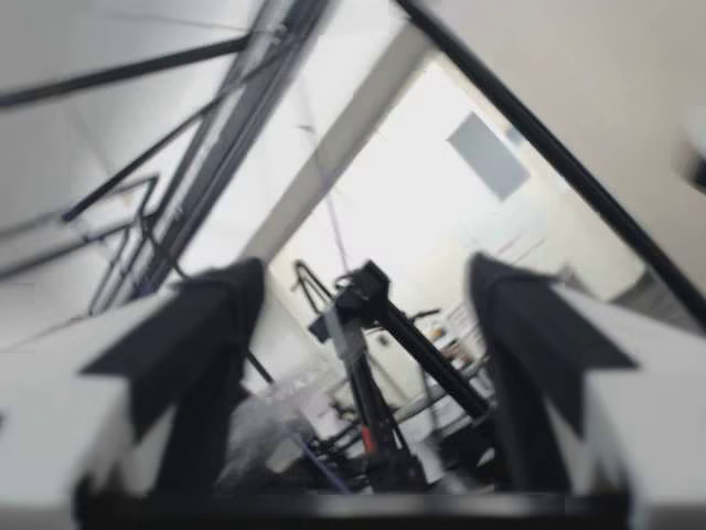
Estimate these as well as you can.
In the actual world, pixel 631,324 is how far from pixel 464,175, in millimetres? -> 3374 mm.
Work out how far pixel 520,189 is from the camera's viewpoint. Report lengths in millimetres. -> 3272 mm.
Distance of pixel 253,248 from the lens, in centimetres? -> 392.2 cm.
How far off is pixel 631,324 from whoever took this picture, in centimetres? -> 8.3 cm.
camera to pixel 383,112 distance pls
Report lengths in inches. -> 138.3 in.
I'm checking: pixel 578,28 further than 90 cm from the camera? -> Yes.
